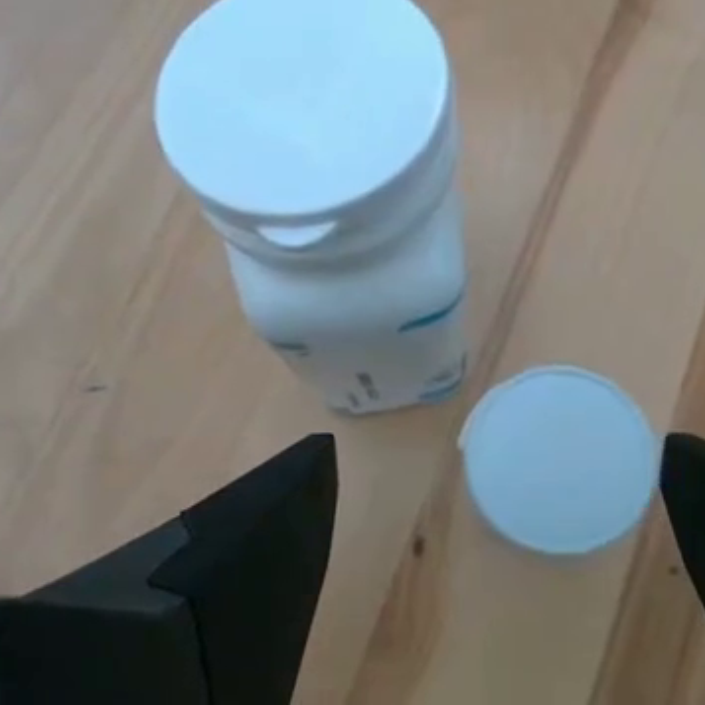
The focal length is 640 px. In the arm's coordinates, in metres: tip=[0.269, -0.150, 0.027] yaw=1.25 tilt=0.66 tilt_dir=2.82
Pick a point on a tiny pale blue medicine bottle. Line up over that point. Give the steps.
Tiny pale blue medicine bottle: at (557, 463)
Spot straight below the gripper: (492, 467)
Error right in the image ≈ 0.007 m
Error up in the image ≈ -0.003 m
Image right, in the arm's axes = (cos(yaw), sin(yaw)) = (cos(1.25), sin(1.25)) = (0.315, 0.949)
Image up, in the arm's axes = (-sin(yaw), cos(yaw)) = (-0.949, 0.315)
Move = error right × image right + error up × image up = 0.007 × (0.315, 0.949) + (-0.003) × (-0.949, 0.315) = (0.005, 0.006) m
Target = tip + move = (0.269, -0.150) + (0.005, 0.006) = (0.274, -0.144) m
Length of the move = √(0.005² + 0.006²) = 0.008 m
Lined up before the move (within 0.02 m)? 0.008 < 0.02, so yes
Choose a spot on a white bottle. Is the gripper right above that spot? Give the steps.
White bottle: at (322, 192)
Spot straight below the gripper: (492, 467)
Error right in the image ≈ -0.022 m
Error up in the image ≈ 0.025 m
Image right, in the arm's axes = (cos(yaw), sin(yaw)) = (cos(1.25), sin(1.25)) = (0.315, 0.949)
Image up, in the arm's axes = (-sin(yaw), cos(yaw)) = (-0.949, 0.315)
Move = error right × image right + error up × image up = -0.022 × (0.315, 0.949) + 0.025 × (-0.949, 0.315) = (-0.031, -0.013) m
Target = tip + move = (0.269, -0.150) + (-0.031, -0.013) = (0.238, -0.163) m
Length of the move = √((-0.031)² + (-0.013)²) = 0.034 m
Lined up (within 0.02 m)? 0.034 ≥ 0.02, so no
